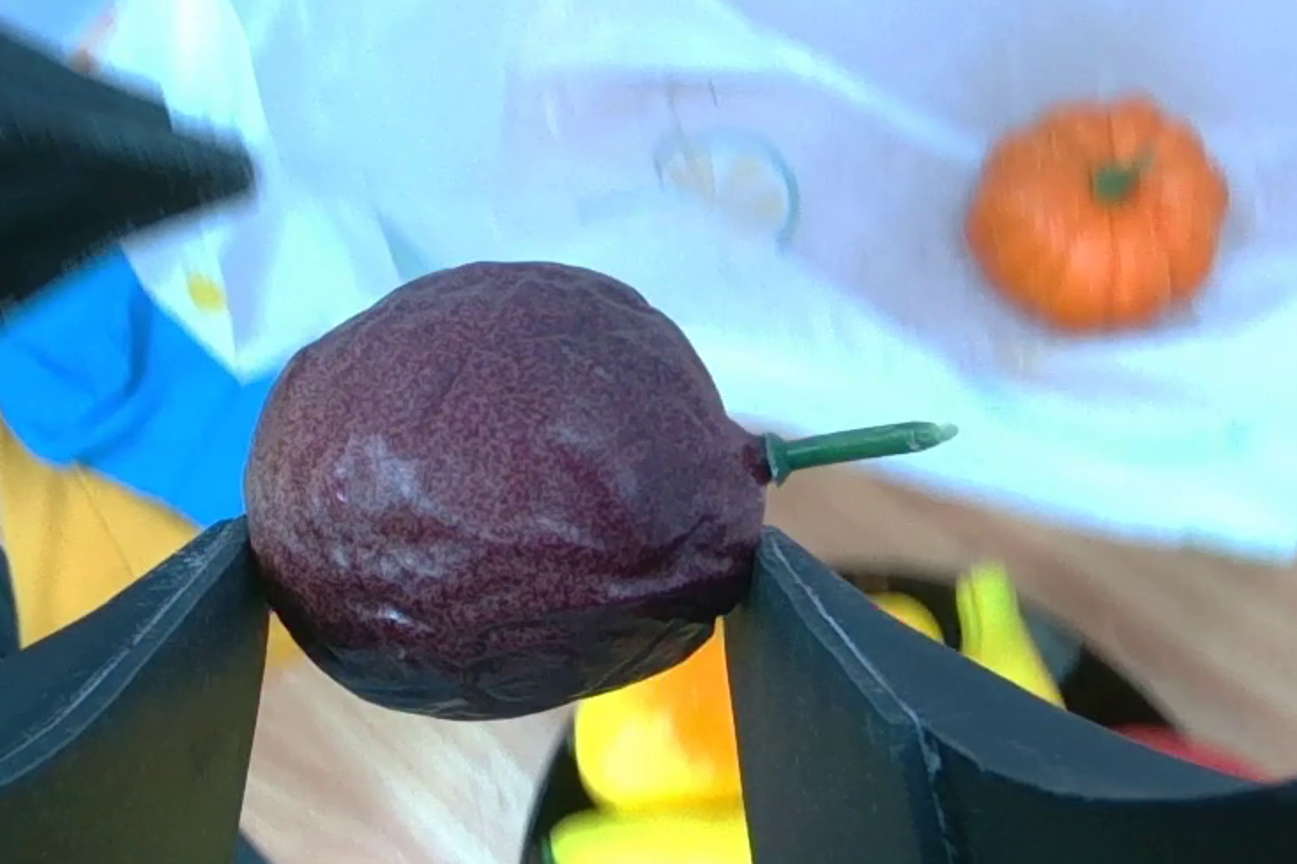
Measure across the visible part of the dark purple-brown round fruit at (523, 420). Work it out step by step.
Physical size ≈ 5.2 cm
Edges: (408, 285), (706, 635)
Apparent size = √((706 − 408)² + (635 − 285)²) = 460 px
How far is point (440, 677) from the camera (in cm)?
12.4
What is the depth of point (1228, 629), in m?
0.368
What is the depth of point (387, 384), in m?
0.123
